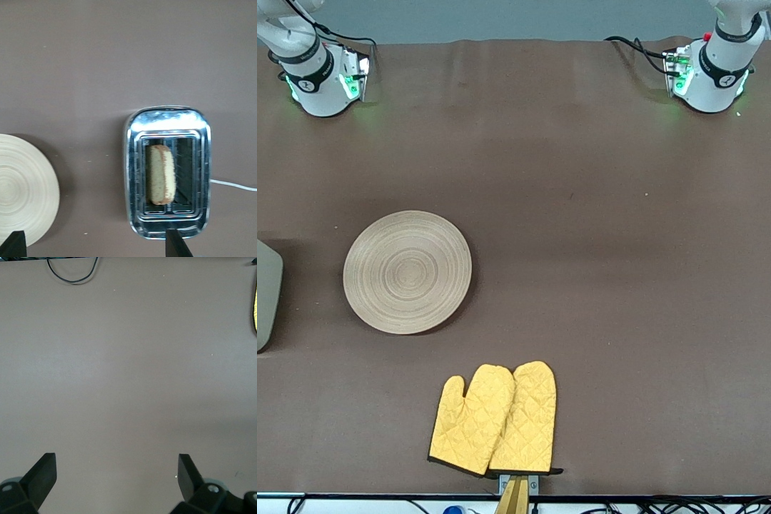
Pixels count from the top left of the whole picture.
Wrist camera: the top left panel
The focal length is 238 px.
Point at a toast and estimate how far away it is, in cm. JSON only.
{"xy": [161, 175], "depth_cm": 40.0}
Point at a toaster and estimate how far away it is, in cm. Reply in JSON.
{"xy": [198, 183], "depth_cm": 43.7}
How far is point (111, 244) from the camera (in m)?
0.636
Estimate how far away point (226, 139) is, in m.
0.604
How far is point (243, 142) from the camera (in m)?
0.604
